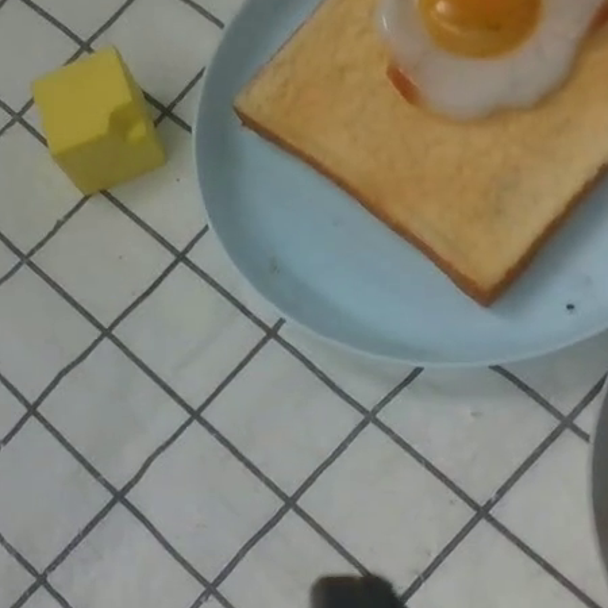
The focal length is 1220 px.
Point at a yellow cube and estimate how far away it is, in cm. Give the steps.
Location: (95, 111)
Endpoints: (68, 63), (124, 181)
Size in the image = √((124 − 68)² + (181 − 63)²) = 131 px
Physical size ≈ 4.7 cm
Distance = focal length × physical size / size in the image = 1220 × 4.7 / 131 = 43.8 cm
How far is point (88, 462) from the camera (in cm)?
43.7
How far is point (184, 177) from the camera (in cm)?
46.4
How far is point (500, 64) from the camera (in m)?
0.41
